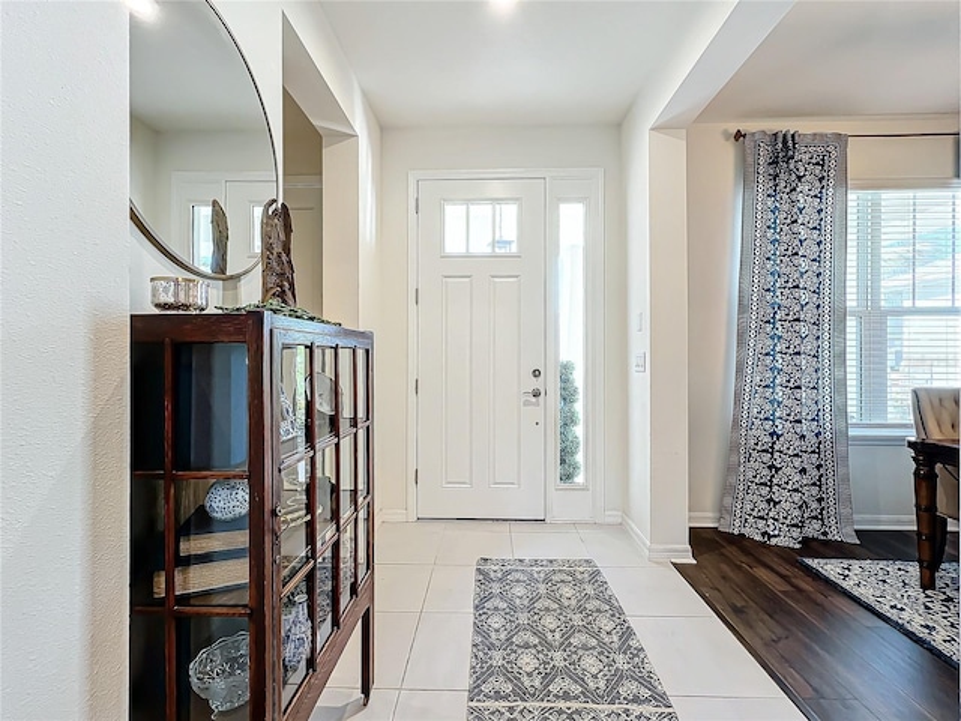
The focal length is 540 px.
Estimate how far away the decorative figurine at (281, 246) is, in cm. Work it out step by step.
Edges: (277, 200), (279, 304)
True size ≈ 33.3 cm
Size in the image = √((279 - 277)² + (304 - 200)²) = 104 px
Depth = focal length × true size / size in the image = 540 × 33.3 / 104 = 172.9 cm
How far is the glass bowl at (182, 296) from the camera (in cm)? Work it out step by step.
Edges: (150, 293), (209, 294)
True size ≈ 12.1 cm
Size in the image = √((209 - 150)² + (294 - 293)²) = 59 px
Depth = focal length × true size / size in the image = 540 × 12.1 / 59 = 110.7 cm
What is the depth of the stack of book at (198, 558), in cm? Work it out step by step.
Edges: (153, 573), (248, 573)
True size ≈ 17.7 cm
Size in the image = 248 - 153 = 95 px
Depth = focal length × true size / size in the image = 540 × 17.7 / 95 = 100.6 cm
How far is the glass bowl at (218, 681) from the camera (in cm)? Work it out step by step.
Edges: (217, 640), (216, 720)
True size ≈ 15.7 cm
Size in the image = √((217 - 216)² + (720 - 640)²) = 80 px
Depth = focal length × true size / size in the image = 540 × 15.7 / 80 = 106.0 cm
